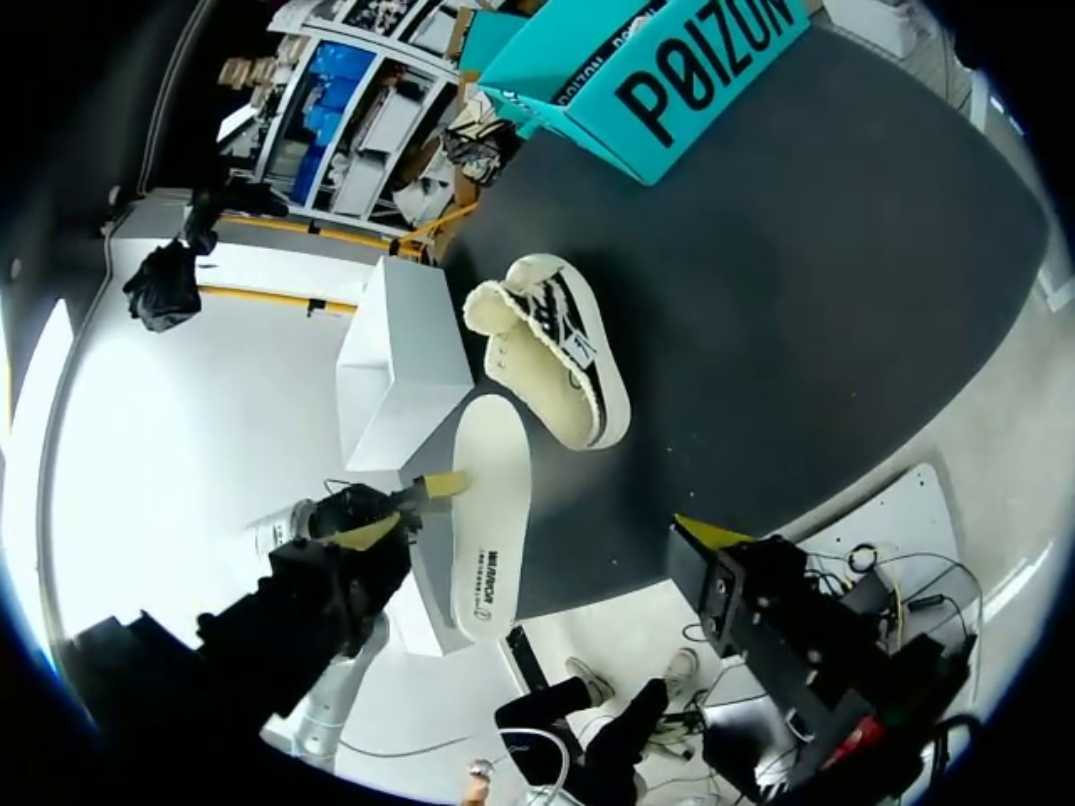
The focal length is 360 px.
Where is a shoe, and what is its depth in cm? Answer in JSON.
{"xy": [540, 318], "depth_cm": 33.4}
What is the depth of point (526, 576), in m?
0.47
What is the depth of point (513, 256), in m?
0.52
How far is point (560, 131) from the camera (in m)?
0.40
